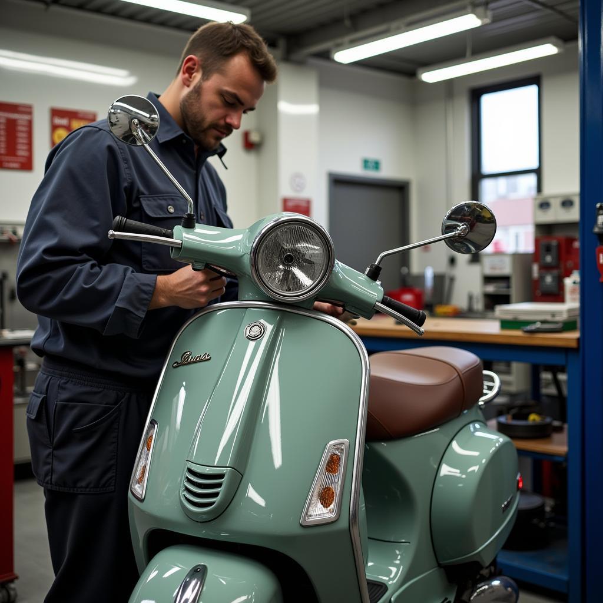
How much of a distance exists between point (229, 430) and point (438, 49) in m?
7.18

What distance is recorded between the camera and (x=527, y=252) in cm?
671

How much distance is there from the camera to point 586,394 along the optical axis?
2332 mm

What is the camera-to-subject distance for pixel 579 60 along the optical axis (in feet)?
7.42

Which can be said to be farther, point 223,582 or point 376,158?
point 376,158

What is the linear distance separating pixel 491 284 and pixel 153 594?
6392 mm

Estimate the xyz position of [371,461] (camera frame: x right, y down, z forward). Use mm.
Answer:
(158, 364, 1559)

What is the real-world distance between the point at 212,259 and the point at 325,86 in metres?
6.66

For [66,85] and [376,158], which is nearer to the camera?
[66,85]

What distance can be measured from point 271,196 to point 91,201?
549 centimetres

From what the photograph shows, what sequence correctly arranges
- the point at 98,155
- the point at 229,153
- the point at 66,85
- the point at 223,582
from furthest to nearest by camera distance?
1. the point at 229,153
2. the point at 66,85
3. the point at 98,155
4. the point at 223,582

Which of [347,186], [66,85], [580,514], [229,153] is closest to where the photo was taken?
[580,514]

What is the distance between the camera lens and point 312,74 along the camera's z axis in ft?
22.8

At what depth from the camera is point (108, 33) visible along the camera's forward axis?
19.3 feet

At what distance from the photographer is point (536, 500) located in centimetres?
277

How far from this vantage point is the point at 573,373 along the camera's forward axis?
240 cm

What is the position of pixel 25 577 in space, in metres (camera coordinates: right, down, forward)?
(-1.10, 1.11, 2.75)

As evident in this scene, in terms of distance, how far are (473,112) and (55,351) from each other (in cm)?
744

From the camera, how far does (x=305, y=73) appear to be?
6.91 metres

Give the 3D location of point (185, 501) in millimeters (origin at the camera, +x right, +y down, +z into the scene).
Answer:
(-181, 312, 1069)

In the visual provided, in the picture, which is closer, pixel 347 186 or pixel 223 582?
pixel 223 582

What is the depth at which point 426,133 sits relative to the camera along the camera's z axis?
830 cm

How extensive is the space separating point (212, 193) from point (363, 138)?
642 cm
